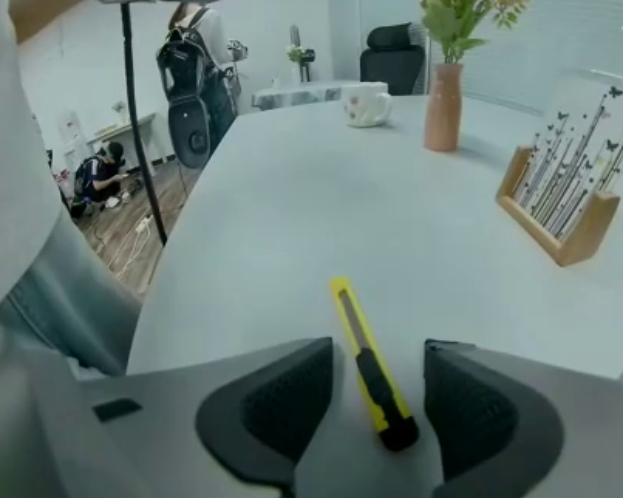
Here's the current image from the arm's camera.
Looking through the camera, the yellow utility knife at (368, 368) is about 4.1 inches away.
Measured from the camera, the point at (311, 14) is 86.9 inches away.
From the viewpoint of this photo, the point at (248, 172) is 13.3 inches away.
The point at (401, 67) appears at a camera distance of 42.1 inches.
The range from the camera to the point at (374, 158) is 12.2 inches.
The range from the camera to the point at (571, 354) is 2.9 inches.
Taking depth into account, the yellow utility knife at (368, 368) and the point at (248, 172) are 12.3 inches apart.
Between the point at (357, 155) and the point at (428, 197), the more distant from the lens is the point at (357, 155).
